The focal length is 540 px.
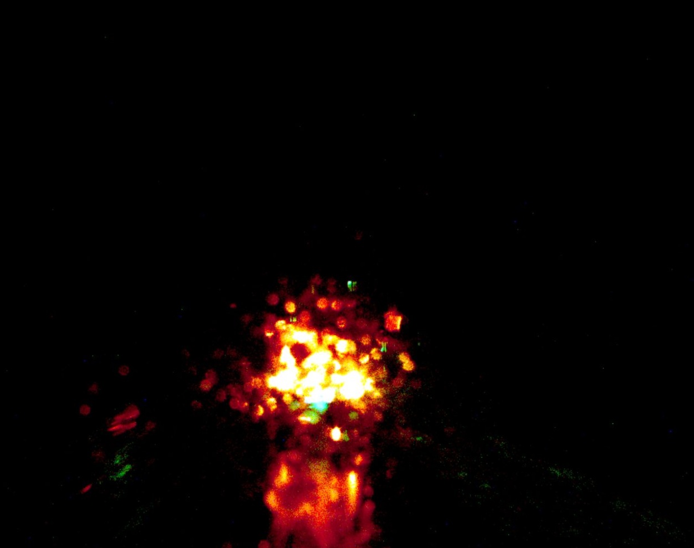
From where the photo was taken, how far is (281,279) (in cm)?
6262

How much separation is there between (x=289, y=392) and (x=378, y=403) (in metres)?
5.08

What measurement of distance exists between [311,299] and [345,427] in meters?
51.6

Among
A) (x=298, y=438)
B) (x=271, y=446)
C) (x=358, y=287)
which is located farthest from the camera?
(x=358, y=287)

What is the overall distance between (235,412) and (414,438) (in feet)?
21.6

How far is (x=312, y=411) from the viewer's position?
1034 cm

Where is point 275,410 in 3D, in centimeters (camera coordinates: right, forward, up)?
(-140, 1038, -263)

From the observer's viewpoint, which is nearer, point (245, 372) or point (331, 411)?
point (331, 411)

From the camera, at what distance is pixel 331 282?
61990 mm

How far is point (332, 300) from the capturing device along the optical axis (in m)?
61.7

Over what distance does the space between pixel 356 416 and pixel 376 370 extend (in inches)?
1092

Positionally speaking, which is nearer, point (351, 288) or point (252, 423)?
point (252, 423)

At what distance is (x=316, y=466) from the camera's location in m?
10.1

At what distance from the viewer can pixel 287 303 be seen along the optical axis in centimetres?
6228

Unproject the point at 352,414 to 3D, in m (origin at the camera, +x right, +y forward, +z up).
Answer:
(0.13, 10.42, -2.72)

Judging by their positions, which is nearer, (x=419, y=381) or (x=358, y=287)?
(x=419, y=381)

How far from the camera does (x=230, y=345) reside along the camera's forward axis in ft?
200

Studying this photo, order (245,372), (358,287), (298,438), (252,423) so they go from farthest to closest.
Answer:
(358,287)
(245,372)
(252,423)
(298,438)

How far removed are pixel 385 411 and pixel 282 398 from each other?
3628 mm

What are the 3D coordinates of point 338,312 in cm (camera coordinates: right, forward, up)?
(-94, 6133, -428)

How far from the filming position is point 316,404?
10.4 metres

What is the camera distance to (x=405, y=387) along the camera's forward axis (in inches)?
810

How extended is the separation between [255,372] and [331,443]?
37545 millimetres
